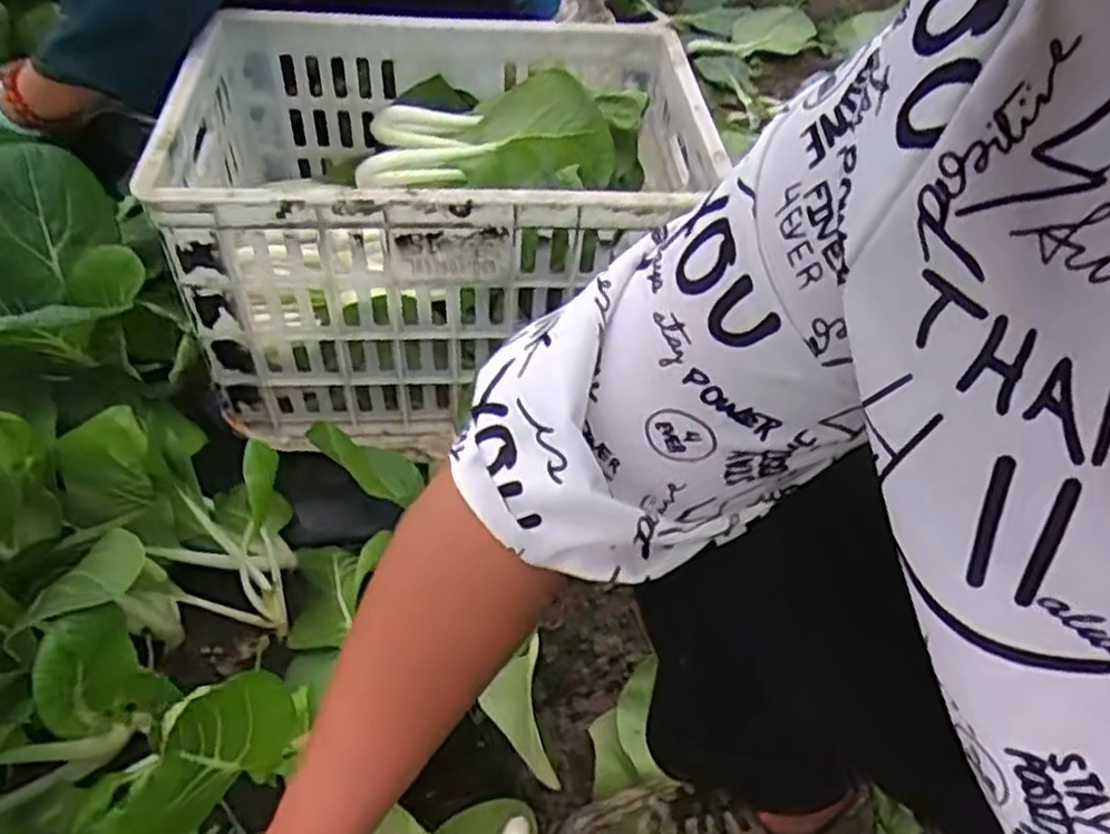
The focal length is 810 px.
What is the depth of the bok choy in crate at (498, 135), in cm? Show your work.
Endpoints: (370, 126), (640, 126)
Real span ~ 28.4 cm
Span in pixels = 640 - 370 = 270 px
Depth = focal length * real span / span in pixels = 810 * 28.4 / 270 = 85.2 cm
